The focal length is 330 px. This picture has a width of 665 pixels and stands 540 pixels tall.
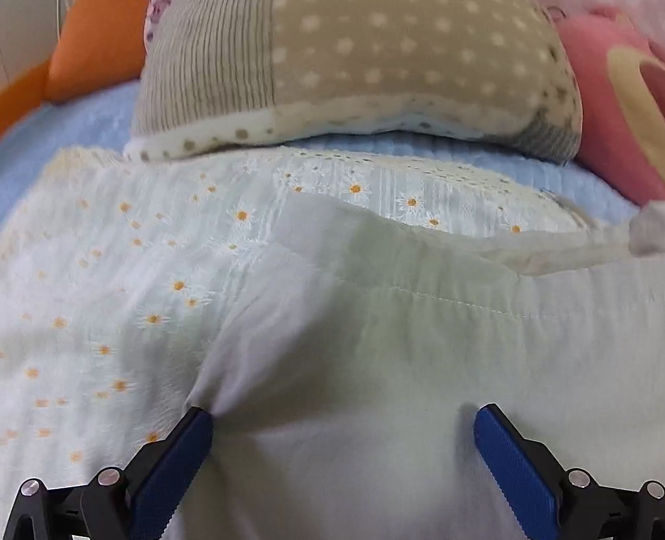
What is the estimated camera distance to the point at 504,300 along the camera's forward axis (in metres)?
0.13

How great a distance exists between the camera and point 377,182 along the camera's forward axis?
0.18 meters

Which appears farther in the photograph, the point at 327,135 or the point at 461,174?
the point at 327,135

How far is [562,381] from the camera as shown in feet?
0.35

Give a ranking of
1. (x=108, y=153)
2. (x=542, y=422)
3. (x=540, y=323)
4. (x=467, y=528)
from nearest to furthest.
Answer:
(x=467, y=528) < (x=542, y=422) < (x=540, y=323) < (x=108, y=153)

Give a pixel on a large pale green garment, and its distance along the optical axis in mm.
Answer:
(389, 378), 110 mm

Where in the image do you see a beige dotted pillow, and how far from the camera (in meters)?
[363, 45], 0.179 meters

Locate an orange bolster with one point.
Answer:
(92, 35)

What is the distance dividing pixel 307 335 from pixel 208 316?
4.5cm

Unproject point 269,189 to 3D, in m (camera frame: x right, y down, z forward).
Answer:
(-0.035, -0.046, 0.178)

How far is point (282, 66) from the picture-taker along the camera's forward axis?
0.622 feet

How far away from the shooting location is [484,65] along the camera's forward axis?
0.18 m

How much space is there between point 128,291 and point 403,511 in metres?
0.15

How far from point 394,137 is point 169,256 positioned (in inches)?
7.38

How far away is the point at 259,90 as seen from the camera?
202 millimetres

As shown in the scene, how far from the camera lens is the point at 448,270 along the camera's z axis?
13.5cm

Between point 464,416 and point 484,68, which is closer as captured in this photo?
point 464,416

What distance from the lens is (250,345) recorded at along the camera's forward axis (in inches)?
4.42

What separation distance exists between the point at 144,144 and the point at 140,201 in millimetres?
88

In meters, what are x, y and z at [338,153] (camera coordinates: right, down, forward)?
(0.004, -0.078, 0.208)
